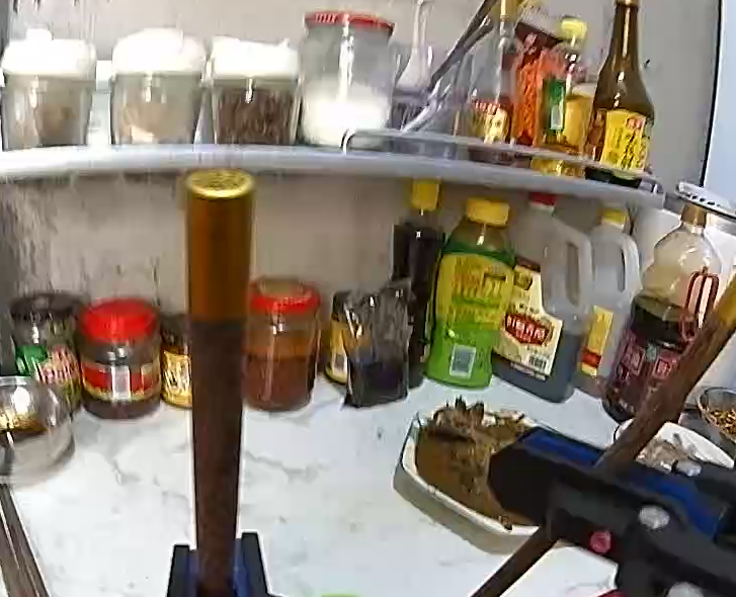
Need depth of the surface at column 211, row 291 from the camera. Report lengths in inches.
2.6in
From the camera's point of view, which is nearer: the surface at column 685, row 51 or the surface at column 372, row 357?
the surface at column 372, row 357
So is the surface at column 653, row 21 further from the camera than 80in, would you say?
no
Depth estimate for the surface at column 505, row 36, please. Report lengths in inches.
26.0in
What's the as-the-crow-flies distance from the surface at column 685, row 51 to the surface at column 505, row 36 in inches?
19.2in
